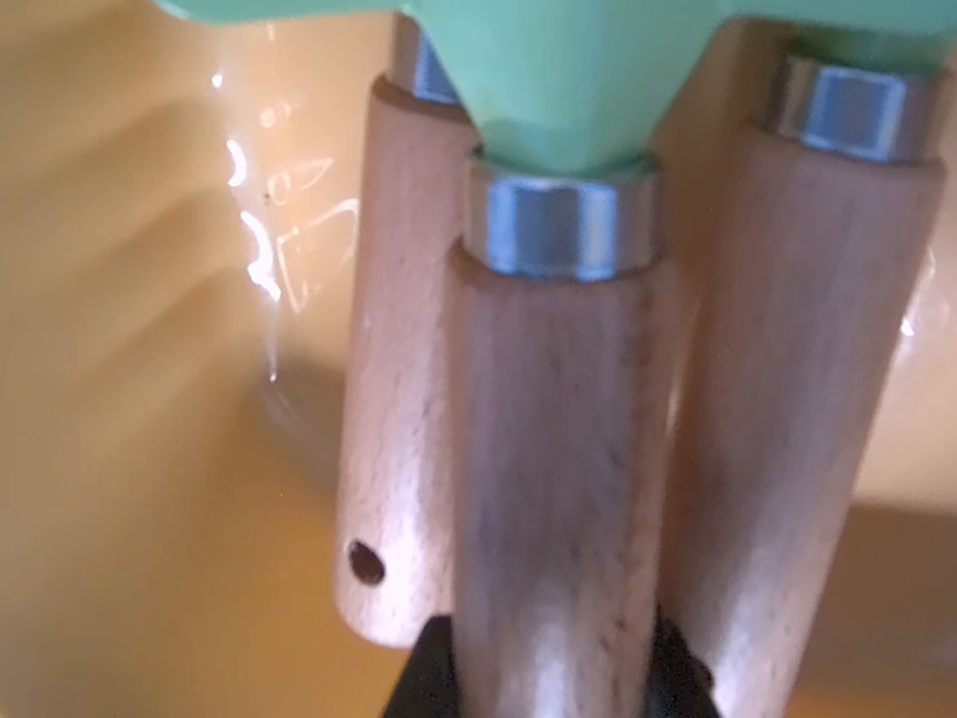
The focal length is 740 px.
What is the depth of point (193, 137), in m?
0.11
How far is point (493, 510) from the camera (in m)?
0.07
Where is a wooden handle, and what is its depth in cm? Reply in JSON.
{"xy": [561, 349], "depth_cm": 6.2}
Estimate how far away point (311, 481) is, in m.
0.14
